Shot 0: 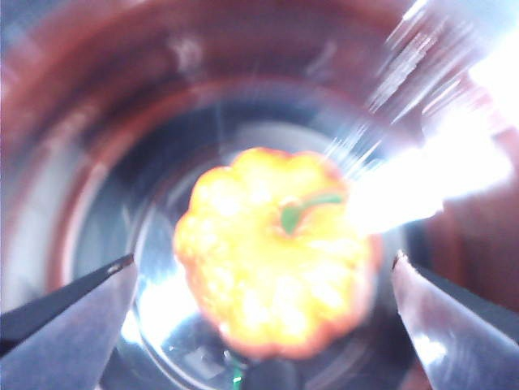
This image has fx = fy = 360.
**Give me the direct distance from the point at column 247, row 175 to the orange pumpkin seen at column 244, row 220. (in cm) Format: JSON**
{"value_cm": 1.7}

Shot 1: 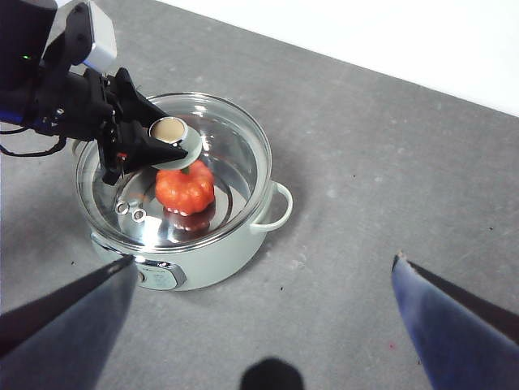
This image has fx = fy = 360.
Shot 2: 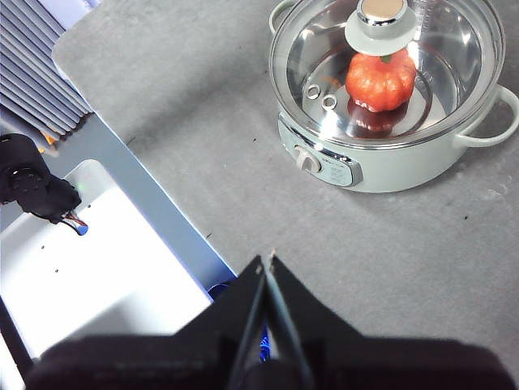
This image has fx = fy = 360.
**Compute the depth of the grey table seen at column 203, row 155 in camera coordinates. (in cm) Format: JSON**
{"value_cm": 55.7}

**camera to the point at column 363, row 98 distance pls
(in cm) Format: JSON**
{"value_cm": 43.4}

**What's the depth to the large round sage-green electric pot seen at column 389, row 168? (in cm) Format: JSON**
{"value_cm": 38.4}

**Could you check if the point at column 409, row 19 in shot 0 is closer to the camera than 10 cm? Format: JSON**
{"value": false}

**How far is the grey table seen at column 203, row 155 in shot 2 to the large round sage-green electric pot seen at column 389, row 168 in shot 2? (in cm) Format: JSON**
{"value_cm": 28.6}

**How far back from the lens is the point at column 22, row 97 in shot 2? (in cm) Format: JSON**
{"value_cm": 139.9}

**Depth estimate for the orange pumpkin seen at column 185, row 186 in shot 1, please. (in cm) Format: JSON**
{"value_cm": 47.3}

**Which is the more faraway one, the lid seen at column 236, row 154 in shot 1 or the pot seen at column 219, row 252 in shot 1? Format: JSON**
{"value": "lid"}

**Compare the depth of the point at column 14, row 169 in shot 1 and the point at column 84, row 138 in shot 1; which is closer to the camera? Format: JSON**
{"value": "point at column 84, row 138 in shot 1"}

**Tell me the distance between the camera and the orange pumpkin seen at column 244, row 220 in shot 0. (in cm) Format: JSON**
{"value_cm": 13.2}

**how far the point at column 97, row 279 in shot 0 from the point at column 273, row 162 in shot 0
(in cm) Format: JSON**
{"value_cm": 7.0}

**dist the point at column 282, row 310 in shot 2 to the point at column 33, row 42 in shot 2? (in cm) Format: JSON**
{"value_cm": 153.8}

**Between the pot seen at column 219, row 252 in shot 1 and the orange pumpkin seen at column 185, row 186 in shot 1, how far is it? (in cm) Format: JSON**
{"value_cm": 10.4}

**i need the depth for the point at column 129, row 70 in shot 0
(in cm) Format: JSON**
{"value_cm": 16.8}

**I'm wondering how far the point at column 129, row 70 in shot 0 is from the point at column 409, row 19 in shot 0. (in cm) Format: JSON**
{"value_cm": 12.3}

